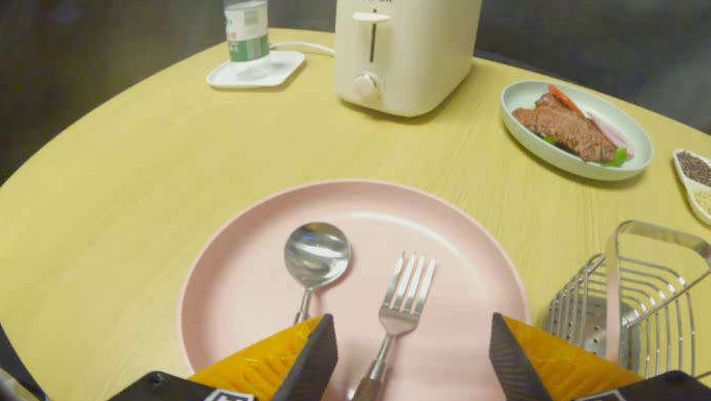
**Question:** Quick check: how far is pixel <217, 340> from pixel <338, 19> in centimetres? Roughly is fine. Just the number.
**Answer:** 36

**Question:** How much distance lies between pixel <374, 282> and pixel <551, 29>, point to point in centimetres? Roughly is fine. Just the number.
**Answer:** 59

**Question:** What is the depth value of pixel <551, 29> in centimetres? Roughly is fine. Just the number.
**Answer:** 47

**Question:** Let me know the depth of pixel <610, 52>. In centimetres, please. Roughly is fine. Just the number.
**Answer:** 42

